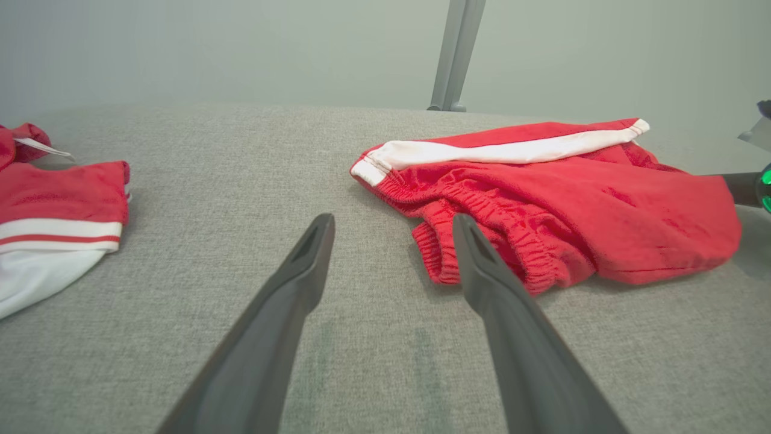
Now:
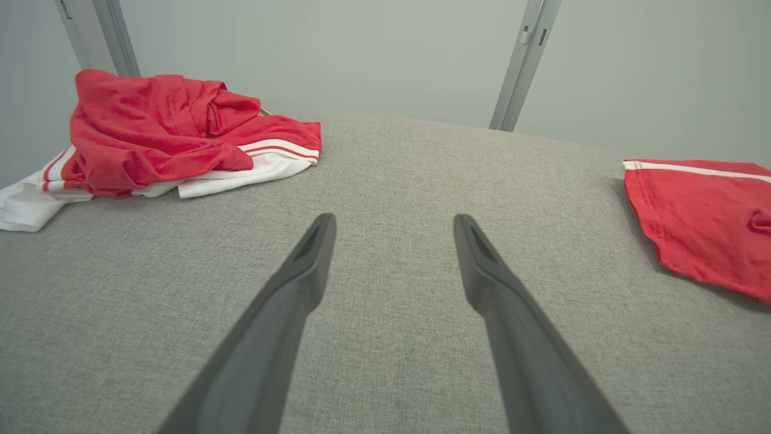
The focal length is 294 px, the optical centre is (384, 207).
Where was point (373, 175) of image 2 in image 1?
[229, 255]
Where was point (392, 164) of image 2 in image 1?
[268, 221]
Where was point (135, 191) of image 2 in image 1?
out of view
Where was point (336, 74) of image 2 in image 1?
[226, 46]
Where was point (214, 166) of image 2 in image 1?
out of view
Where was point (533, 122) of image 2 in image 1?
[482, 85]
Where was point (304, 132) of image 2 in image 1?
[83, 193]
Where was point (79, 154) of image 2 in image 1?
out of view
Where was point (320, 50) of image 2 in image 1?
[196, 15]
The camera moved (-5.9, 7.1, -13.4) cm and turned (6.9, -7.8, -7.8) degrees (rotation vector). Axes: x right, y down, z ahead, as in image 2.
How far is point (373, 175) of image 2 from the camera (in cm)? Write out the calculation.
In image 1: (229, 255)
Lens distortion: small
Corrected for the turn = (229, 255) rotated by (-6.9, 7.8, 7.8) degrees = (267, 270)
Shift in x = 267 - 373 = -106 px
Pixels from centre = 267 - 384 = -117 px
Depth = (focal length * move right - pixels from centre * move ahead) / shift = (294 * (-5.9) - (-117) * (-13.4)) / (-106) = (-1734.6 - 1567.8) / (-106) = -3302.4 / (-106) = 31.2 cm
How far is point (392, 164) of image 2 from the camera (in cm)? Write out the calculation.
In image 1: (268, 221)
Lens distortion: small
Corrected for the turn = (268, 221) rotated by (-6.9, 7.8, 7.8) degrees = (308, 243)
Shift in x = 308 - 392 = -84 px
Pixels from centre = 308 - 384 = -76 px
Depth = (focal length * move right - pixels from centre * move ahead) / shift = (294 * (-5.9) - (-76) * (-13.4)) / (-84) = (-1734.6 - 1018.4) / (-84) = -2753 / (-84) = 32.8 cm
